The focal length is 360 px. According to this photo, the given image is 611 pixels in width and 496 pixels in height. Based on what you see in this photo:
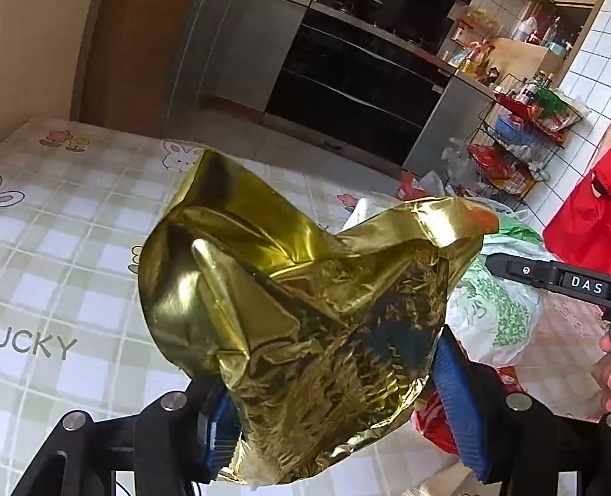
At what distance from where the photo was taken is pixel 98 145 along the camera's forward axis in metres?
0.43

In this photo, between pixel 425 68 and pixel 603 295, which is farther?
pixel 425 68

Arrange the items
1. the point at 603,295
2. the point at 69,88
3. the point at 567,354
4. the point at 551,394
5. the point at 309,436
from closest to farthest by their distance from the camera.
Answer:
the point at 309,436 < the point at 603,295 < the point at 551,394 < the point at 567,354 < the point at 69,88

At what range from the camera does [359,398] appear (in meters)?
0.10

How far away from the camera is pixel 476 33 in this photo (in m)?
1.99

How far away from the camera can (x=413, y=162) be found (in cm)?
208.1

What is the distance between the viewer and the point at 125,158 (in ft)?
1.39

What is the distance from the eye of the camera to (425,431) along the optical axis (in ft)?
0.74

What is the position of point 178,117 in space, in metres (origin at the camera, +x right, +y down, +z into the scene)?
(-0.576, -0.567, 1.455)

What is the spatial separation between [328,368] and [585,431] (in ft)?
0.22

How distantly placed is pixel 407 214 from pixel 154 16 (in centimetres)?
79.7

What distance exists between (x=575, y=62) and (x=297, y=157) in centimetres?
164.1

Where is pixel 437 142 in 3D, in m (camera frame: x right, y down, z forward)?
(0.781, -0.634, 1.984)

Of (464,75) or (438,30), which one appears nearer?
(464,75)

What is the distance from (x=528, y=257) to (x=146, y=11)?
2.547ft

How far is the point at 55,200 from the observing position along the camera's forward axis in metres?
0.32

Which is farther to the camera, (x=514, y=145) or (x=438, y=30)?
(x=438, y=30)

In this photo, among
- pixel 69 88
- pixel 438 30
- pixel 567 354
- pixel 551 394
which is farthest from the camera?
pixel 438 30

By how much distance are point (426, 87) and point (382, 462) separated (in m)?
2.05

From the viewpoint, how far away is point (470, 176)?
5.289 ft

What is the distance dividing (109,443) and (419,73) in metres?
2.13

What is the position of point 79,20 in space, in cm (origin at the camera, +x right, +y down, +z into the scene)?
(-40.5, -38.2, 43.7)

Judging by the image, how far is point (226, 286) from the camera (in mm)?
73
